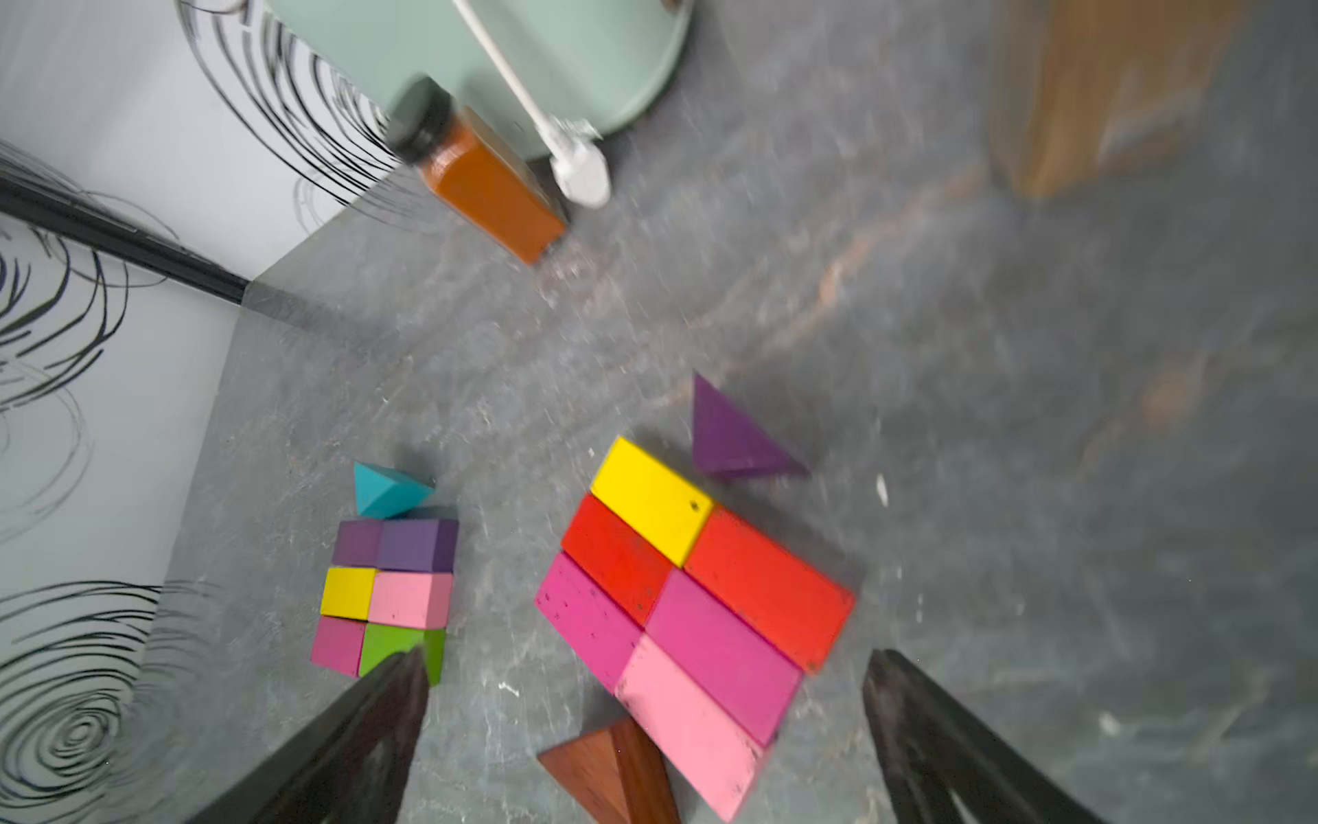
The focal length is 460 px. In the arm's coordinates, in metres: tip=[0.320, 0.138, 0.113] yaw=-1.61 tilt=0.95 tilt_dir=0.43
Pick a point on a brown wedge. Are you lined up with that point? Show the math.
Brown wedge: pixel (613, 774)
Spot straight below the gripper: (784, 638)
Error right in the image ~ -0.064 m
Error up in the image ~ -0.046 m
Image right, in the arm's axes = (cos(yaw), sin(yaw)) = (cos(-1.61), sin(-1.61)) = (-0.039, -0.999)
Image up, in the arm's axes = (-sin(yaw), cos(yaw)) = (0.999, -0.039)
Move = error right * image right + error up * image up = -0.064 * (-0.039, -0.999) + (-0.046) * (0.999, -0.039) = (-0.043, 0.066) m
Goal = tip + move = (0.320, 0.138) + (-0.043, 0.066) = (0.277, 0.204) m
Distance to move = sqrt((-0.043)**2 + 0.066**2) = 0.079 m
Lined up (within 0.02 m)? 0.079 >= 0.02, so no
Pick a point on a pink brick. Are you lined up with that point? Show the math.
Pink brick: pixel (692, 719)
Spot straight below the gripper: (784, 638)
Error right in the image ~ -0.039 m
Error up in the image ~ -0.029 m
Image right, in the arm's axes = (cos(yaw), sin(yaw)) = (cos(-1.61), sin(-1.61)) = (-0.039, -0.999)
Image up, in the arm's axes = (-sin(yaw), cos(yaw)) = (0.999, -0.039)
Move = error right * image right + error up * image up = -0.039 * (-0.039, -0.999) + (-0.029) * (0.999, -0.039) = (-0.027, 0.040) m
Goal = tip + move = (0.320, 0.138) + (-0.027, 0.040) = (0.293, 0.178) m
Distance to move = sqrt((-0.027)**2 + 0.040**2) = 0.048 m
Lined up (within 0.02 m)? 0.048 >= 0.02, so no
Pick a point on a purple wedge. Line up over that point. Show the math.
Purple wedge: pixel (728, 435)
Spot straight below the gripper: (784, 638)
Error right in the image ~ -0.011 m
Error up in the image ~ 0.071 m
Image right, in the arm's axes = (cos(yaw), sin(yaw)) = (cos(-1.61), sin(-1.61)) = (-0.039, -0.999)
Image up, in the arm's axes = (-sin(yaw), cos(yaw)) = (0.999, -0.039)
Move = error right * image right + error up * image up = -0.011 * (-0.039, -0.999) + 0.071 * (0.999, -0.039) = (0.071, 0.008) m
Goal = tip + move = (0.320, 0.138) + (0.071, 0.008) = (0.391, 0.146) m
Distance to move = sqrt(0.071**2 + 0.008**2) = 0.071 m
Lined up before moving (within 0.02 m)? 0.071 >= 0.02, so no
